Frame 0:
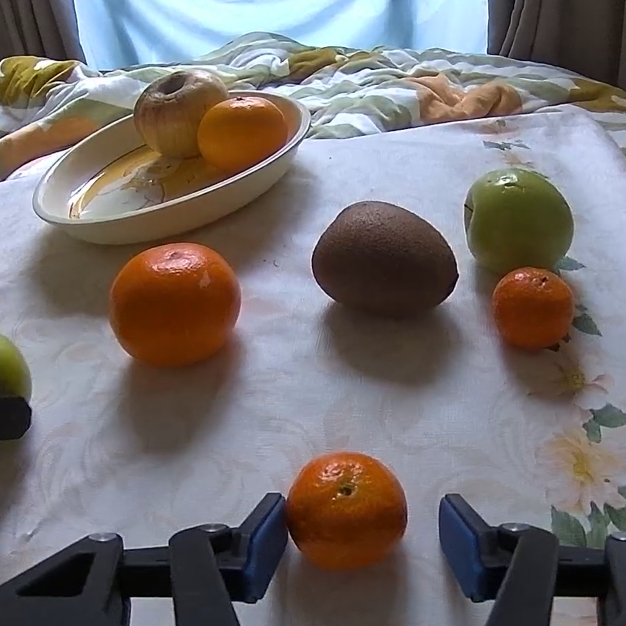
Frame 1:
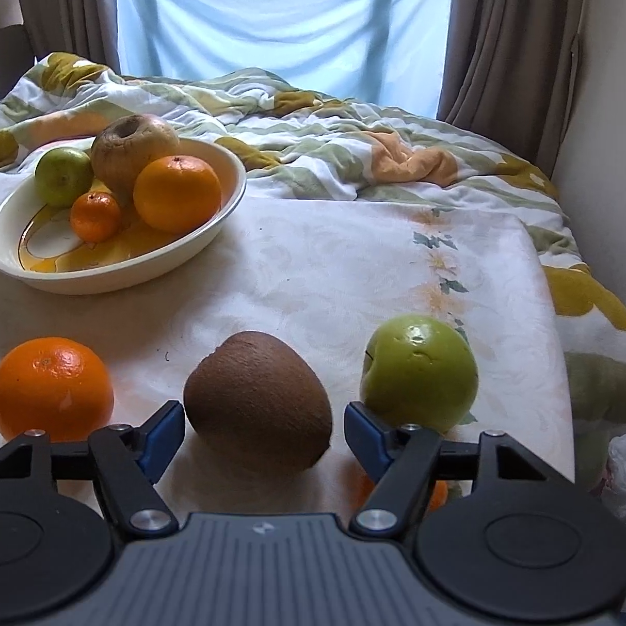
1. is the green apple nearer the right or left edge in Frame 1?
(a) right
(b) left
a
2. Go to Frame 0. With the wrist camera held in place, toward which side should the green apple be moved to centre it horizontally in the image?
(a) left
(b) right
a
